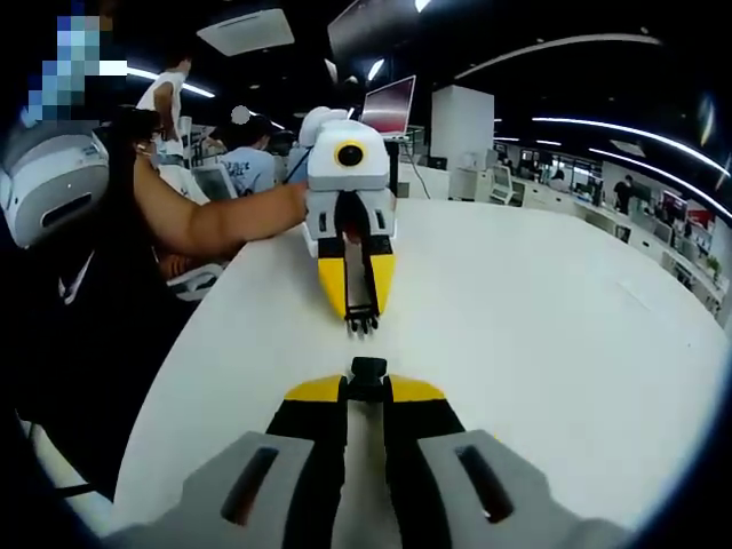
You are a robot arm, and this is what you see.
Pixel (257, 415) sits 4 inches from the camera.
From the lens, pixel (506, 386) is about 5 inches away.
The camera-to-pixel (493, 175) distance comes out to 122 inches.
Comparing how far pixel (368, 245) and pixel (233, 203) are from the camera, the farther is pixel (233, 203).
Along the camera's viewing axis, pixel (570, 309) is 7 inches out.
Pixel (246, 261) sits 11 inches from the camera.
